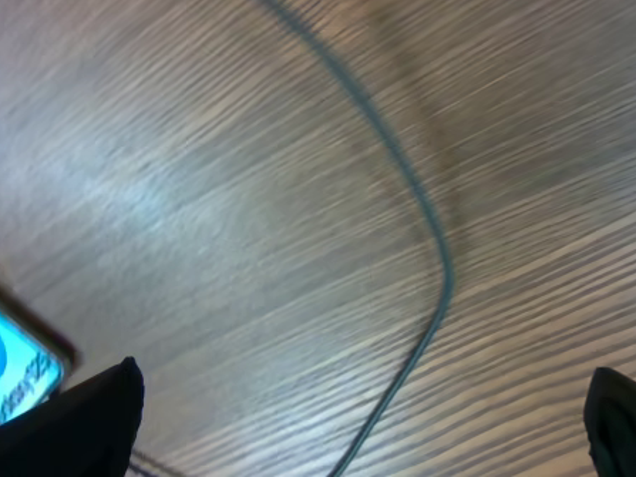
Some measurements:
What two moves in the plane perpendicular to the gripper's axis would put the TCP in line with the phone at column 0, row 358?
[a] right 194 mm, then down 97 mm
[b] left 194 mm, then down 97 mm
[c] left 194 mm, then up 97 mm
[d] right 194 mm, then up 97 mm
b
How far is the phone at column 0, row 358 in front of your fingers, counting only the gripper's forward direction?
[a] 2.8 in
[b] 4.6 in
b
